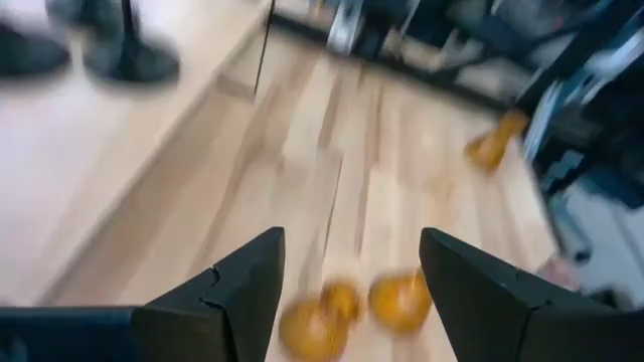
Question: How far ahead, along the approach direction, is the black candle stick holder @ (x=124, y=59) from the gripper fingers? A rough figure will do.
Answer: approximately 16 centimetres

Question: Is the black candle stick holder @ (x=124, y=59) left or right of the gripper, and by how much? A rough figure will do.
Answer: 16 centimetres to the left

